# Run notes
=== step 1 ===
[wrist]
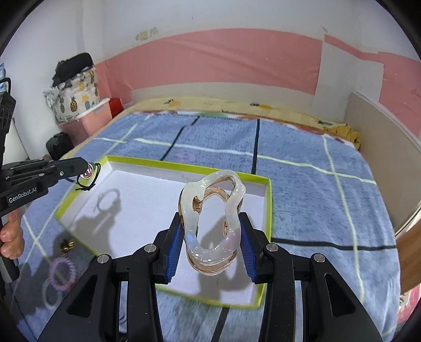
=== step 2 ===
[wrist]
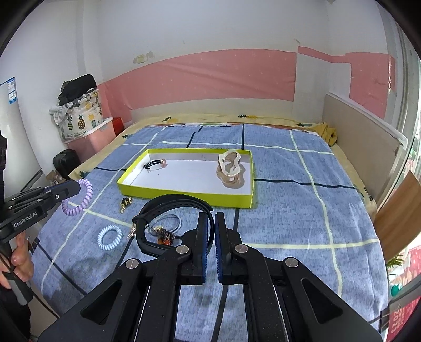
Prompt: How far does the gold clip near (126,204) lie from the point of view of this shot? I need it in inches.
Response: Estimated at 12 in.

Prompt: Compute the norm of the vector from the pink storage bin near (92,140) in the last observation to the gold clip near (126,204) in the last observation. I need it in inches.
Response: My estimate is 51 in.

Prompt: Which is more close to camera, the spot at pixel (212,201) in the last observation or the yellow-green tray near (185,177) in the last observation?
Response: Going with the spot at pixel (212,201) in the last observation.

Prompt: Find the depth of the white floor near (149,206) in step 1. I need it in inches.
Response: It's about 8 in away.

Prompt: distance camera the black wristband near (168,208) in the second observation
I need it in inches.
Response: Roughly 5 in.

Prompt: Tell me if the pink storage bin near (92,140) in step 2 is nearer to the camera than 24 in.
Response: no

